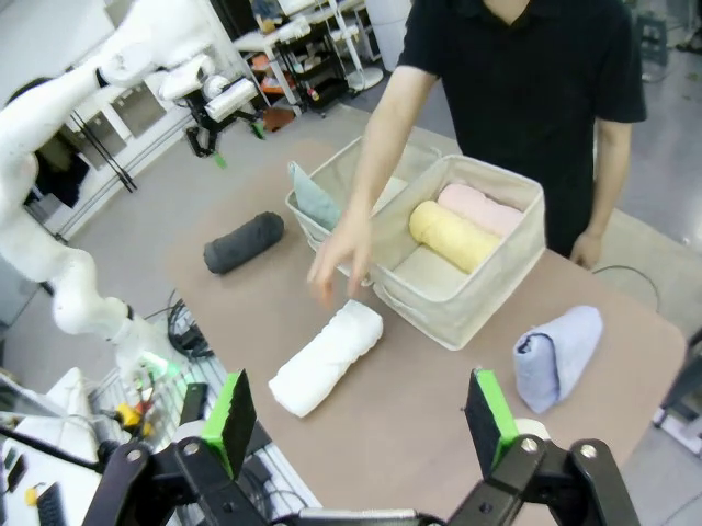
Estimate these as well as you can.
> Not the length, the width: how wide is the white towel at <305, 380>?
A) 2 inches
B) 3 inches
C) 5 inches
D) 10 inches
B)
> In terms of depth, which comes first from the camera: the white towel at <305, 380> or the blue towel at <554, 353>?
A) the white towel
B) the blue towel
B)
